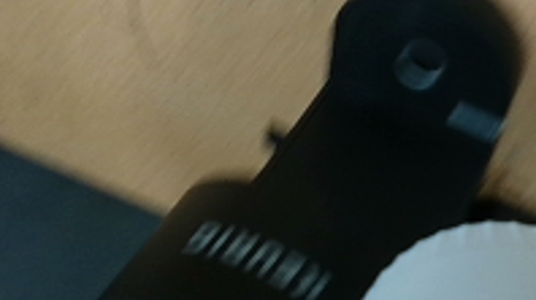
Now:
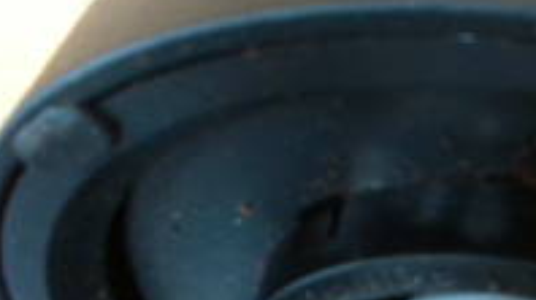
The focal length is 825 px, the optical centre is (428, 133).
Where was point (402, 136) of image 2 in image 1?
out of view
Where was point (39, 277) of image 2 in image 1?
out of view
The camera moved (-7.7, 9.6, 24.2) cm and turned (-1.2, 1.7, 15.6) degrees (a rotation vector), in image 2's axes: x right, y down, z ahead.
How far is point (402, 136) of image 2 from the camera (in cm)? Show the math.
In image 1: out of view, so can't triangulate
Estimated depth ≈ 7.9 cm
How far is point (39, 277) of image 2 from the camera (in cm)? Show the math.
In image 1: out of view, so can't triangulate
Estimated depth ≈ 9.2 cm
